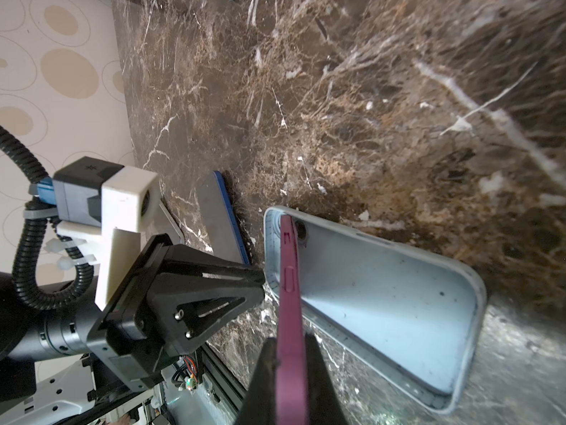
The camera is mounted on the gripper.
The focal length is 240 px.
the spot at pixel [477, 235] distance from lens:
10.1 centimeters
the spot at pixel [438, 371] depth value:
12.0 centimeters
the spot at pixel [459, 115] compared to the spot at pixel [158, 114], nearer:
the spot at pixel [459, 115]
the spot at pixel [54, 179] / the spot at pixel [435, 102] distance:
19.4 centimeters
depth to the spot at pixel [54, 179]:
13.2 centimeters
